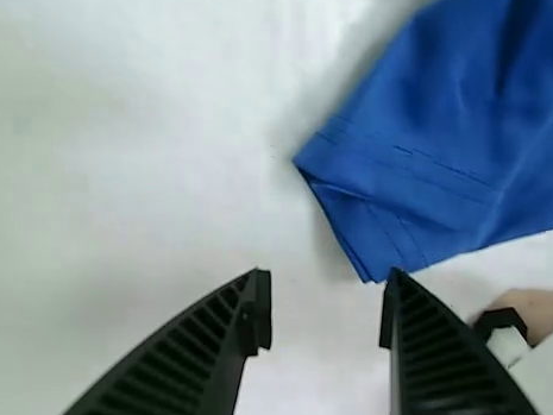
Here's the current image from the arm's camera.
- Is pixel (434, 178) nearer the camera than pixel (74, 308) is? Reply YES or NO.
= YES
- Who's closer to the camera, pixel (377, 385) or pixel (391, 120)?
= pixel (391, 120)
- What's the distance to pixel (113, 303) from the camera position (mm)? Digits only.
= 222
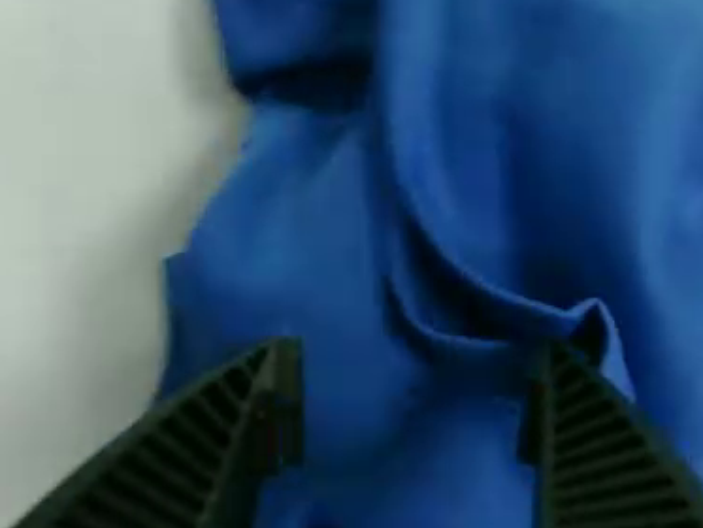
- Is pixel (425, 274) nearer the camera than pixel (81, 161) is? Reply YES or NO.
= YES
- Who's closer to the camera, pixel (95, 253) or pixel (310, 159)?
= pixel (310, 159)
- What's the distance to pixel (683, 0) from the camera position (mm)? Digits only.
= 132
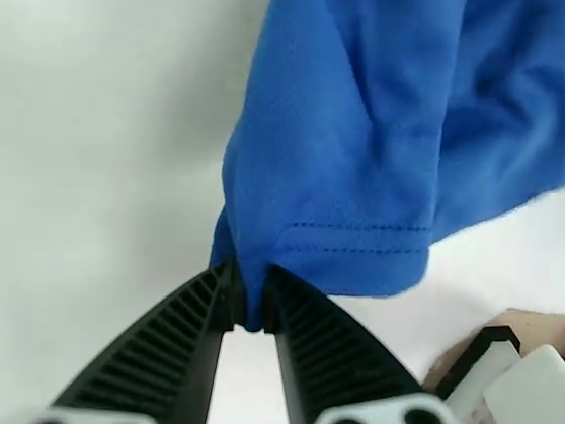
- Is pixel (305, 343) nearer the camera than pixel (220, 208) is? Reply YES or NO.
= YES
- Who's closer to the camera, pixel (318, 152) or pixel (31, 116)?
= pixel (318, 152)
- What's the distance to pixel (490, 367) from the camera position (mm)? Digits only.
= 245
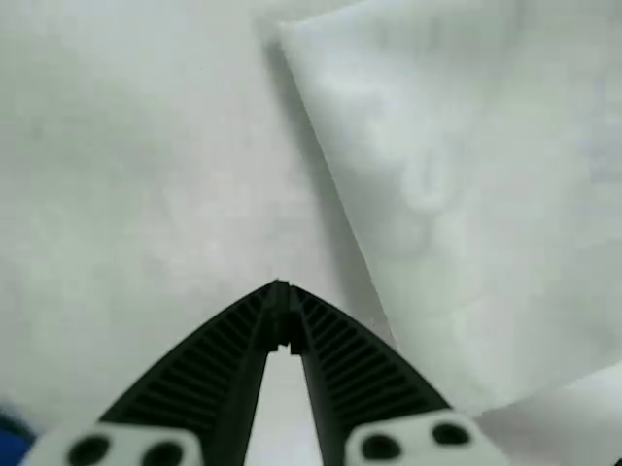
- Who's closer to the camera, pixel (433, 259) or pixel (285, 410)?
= pixel (433, 259)
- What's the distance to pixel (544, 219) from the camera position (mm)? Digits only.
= 191
